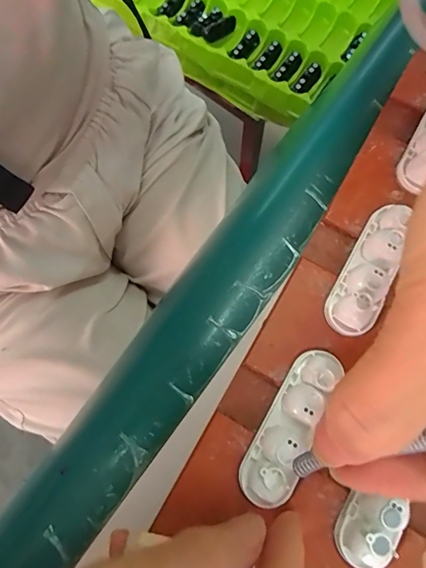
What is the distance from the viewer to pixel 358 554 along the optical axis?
149 millimetres

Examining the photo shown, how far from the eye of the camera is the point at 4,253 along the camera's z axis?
1.073 ft

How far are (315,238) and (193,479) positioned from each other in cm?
11.4

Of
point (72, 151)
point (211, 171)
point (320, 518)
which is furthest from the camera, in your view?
point (211, 171)

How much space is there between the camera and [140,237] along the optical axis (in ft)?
1.302

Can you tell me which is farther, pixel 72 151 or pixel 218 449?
pixel 72 151

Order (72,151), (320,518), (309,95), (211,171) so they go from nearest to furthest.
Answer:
(320,518), (72,151), (211,171), (309,95)

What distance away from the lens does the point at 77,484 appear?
18.0 centimetres

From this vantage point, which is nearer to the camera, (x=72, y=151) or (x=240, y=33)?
(x=72, y=151)

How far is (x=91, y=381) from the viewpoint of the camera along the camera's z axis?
325 mm

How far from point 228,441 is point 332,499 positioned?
0.144ft

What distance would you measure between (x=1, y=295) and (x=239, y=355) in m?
0.254

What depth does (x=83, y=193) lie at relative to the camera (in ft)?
1.100

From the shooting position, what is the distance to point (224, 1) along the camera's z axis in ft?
1.913

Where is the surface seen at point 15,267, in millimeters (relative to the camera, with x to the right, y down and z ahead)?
(-155, -13, 332)

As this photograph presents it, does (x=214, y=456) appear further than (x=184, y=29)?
No

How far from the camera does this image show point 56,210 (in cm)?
33.4

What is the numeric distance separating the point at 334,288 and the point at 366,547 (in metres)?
0.095

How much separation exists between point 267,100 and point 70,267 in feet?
1.172

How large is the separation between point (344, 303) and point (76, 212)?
24.2 centimetres

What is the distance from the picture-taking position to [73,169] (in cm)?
33.5

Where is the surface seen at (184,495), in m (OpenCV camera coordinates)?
(-0.011, 0.080, 0.161)

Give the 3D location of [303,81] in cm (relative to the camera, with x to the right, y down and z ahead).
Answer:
(11.7, -26.0, 54.2)
